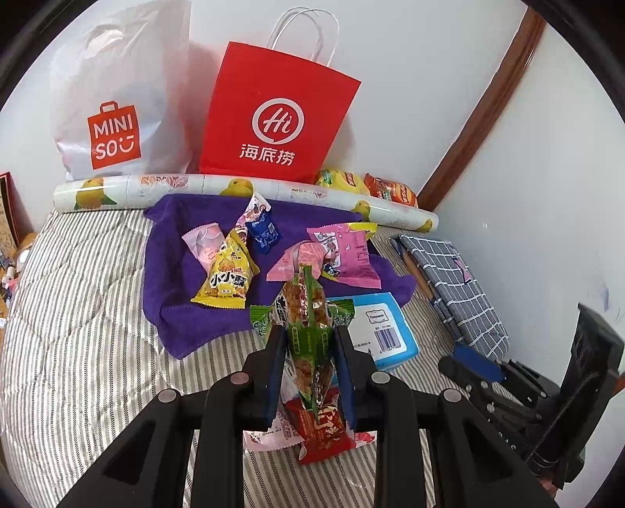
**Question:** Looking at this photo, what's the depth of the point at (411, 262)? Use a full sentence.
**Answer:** Measured from the camera, the point at (411, 262) is 45.7 cm away.

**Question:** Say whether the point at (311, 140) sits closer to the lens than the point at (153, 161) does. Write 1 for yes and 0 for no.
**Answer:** 0

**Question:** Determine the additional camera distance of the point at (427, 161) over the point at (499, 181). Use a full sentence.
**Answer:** Relative to the point at (499, 181), the point at (427, 161) is further back by 13.0 cm.

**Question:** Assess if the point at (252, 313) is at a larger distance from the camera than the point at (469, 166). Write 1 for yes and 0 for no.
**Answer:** 0

